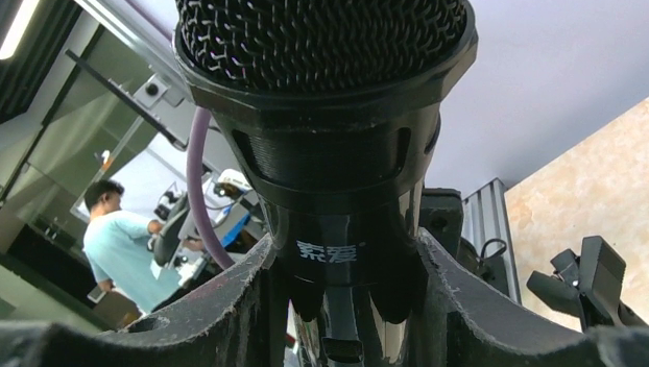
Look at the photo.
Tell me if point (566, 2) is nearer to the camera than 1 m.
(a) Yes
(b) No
(a) Yes

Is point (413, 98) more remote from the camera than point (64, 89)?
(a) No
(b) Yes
(a) No

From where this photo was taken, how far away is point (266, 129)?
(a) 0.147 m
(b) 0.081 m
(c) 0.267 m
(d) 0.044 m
(b) 0.081 m

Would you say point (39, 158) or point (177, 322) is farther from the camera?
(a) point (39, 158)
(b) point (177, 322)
(a) point (39, 158)

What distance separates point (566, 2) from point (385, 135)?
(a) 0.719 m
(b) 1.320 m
(a) 0.719 m

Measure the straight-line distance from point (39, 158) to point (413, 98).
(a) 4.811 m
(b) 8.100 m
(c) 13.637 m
(a) 4.811 m

